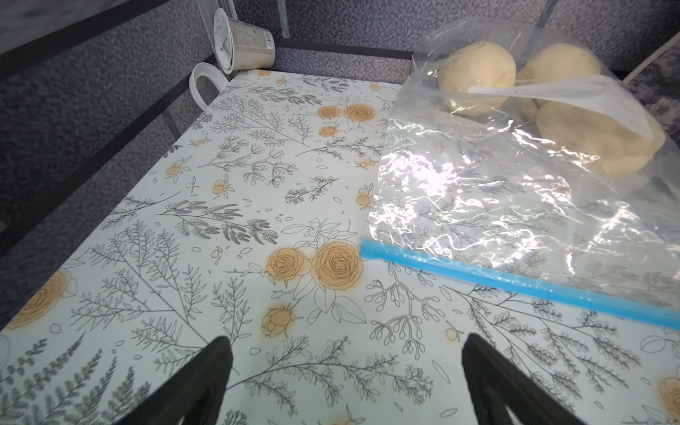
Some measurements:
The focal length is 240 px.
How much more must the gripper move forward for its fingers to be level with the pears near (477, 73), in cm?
23.1 cm
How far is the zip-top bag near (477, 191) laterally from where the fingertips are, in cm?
right 10.3 cm
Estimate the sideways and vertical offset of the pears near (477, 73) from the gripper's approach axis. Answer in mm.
right 145 mm, then up 96 mm
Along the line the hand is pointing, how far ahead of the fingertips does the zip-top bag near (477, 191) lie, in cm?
10.8 cm
